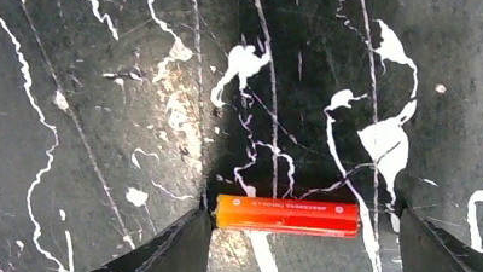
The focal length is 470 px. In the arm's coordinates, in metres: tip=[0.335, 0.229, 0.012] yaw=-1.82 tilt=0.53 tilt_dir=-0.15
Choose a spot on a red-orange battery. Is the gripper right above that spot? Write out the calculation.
Red-orange battery: pixel (275, 215)
Where the gripper would land: (305, 225)
Gap right in the image ≈ -0.009 m
Gap up in the image ≈ 0.005 m
Image right, in the arm's axes = (cos(yaw), sin(yaw)) = (cos(-1.82), sin(-1.82)) = (-0.247, -0.969)
Image up, in the arm's axes = (-sin(yaw), cos(yaw)) = (0.969, -0.247)
Move = gap right · image right + gap up · image up = -0.009 · (-0.247, -0.969) + 0.005 · (0.969, -0.247) = (0.007, 0.007) m
Target = tip + move = (0.335, 0.229) + (0.007, 0.007) = (0.342, 0.236) m
Length of the move = √(0.007² + 0.007²) = 0.010 m
Lined up (within 0.02 m)? 0.010 < 0.02, so yes
